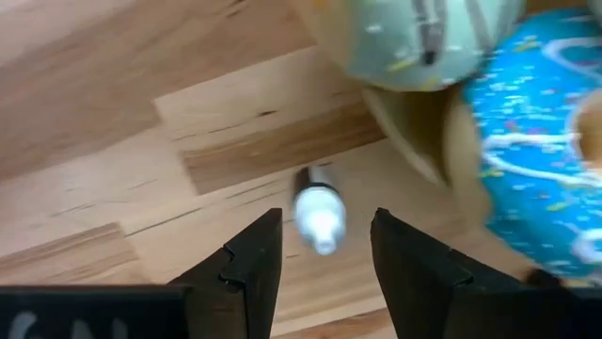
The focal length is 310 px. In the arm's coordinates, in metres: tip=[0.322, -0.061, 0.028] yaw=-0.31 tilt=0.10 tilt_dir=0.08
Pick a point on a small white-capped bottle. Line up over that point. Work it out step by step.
Small white-capped bottle: at (318, 209)
Going straight down, the gripper lands at: (331, 225)
Offset right in the picture ~ -0.005 m
Offset up in the picture ~ 0.007 m
Picture right, in the arm's axes = (cos(yaw), sin(yaw)) = (cos(-0.31), sin(-0.31)) = (0.952, -0.305)
Picture up, in the arm's axes = (-sin(yaw), cos(yaw)) = (0.305, 0.952)
Move = offset right * picture right + offset up * picture up = -0.005 * (0.952, -0.305) + 0.007 * (0.305, 0.952) = (-0.003, 0.008) m
New position = tip + move = (0.322, -0.061) + (-0.003, 0.008) = (0.319, -0.053) m
Distance to move = sqrt((-0.003)**2 + 0.008**2) = 0.009 m
Lined up to begin with (within 0.02 m)? 0.009 < 0.02, so yes
